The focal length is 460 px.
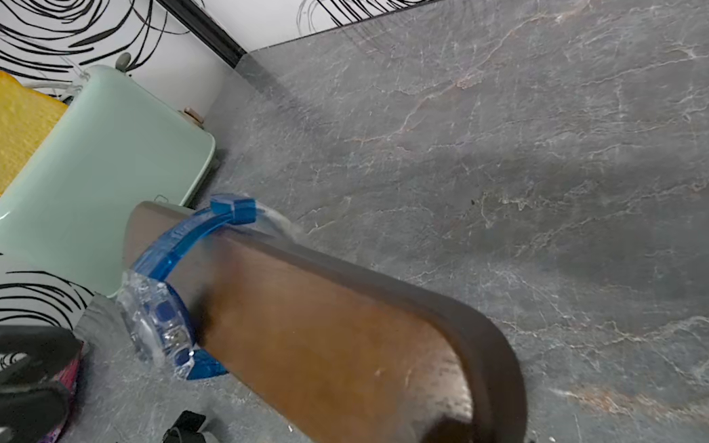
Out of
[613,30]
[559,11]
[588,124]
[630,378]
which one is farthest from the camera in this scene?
[559,11]

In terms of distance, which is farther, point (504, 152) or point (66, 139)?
point (66, 139)

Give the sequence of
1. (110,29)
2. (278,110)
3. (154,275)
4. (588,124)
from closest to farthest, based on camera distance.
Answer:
(154,275) → (588,124) → (278,110) → (110,29)

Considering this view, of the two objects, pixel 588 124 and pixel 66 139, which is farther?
pixel 66 139

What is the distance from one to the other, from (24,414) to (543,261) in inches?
9.63

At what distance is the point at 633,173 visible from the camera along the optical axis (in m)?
0.25

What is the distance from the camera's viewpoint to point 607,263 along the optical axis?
23.4 centimetres

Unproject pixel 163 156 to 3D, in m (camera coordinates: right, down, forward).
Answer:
(-0.224, -0.075, 0.593)

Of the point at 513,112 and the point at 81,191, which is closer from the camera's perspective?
the point at 513,112

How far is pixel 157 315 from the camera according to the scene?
0.593 feet

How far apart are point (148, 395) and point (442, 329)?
1.536 ft

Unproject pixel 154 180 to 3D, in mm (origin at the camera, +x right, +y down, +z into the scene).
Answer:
(-232, -47, 590)

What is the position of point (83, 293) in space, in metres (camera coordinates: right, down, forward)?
(-0.399, 0.101, 0.767)

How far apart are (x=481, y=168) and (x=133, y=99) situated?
431 mm

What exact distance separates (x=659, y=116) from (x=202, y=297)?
266 millimetres

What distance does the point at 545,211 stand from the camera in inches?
10.87

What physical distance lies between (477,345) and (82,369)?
2.102ft

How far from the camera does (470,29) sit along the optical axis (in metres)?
0.42

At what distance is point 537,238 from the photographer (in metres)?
0.27

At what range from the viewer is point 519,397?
0.313ft

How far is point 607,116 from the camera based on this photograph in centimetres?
27.6

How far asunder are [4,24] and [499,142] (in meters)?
0.70

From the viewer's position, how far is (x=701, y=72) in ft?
0.81
